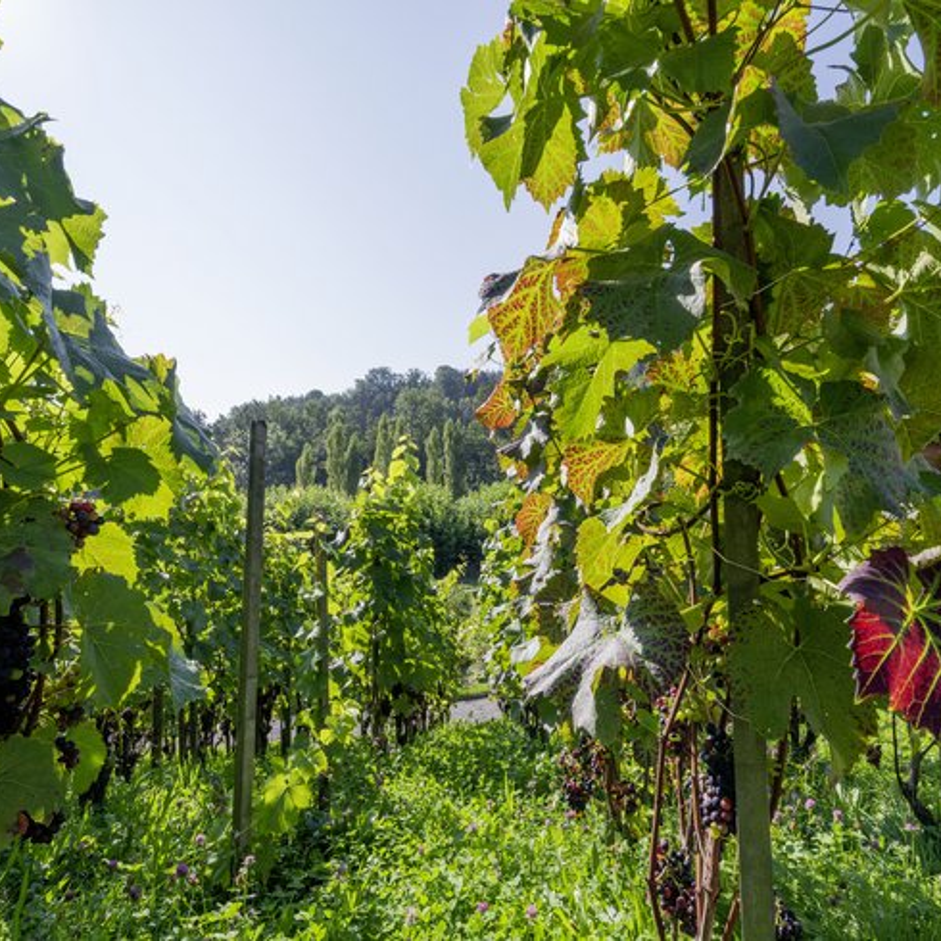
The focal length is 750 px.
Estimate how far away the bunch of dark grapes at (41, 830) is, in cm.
126.2
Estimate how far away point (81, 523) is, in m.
1.21
